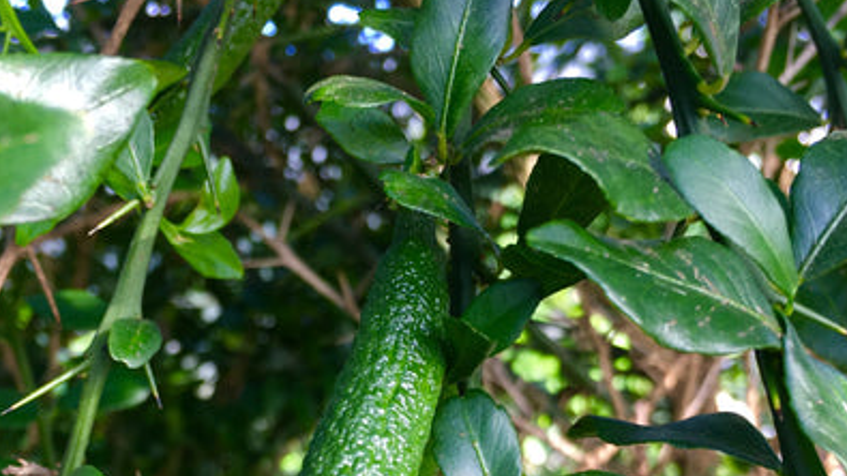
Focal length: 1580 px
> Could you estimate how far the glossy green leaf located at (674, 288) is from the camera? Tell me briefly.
Maybe 233 millimeters.
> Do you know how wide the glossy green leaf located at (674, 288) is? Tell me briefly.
Probably around 16 millimeters.
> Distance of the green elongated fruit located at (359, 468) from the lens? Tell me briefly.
Roughly 236 millimeters.
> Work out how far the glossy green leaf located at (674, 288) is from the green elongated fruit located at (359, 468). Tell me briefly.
Around 54 millimeters.
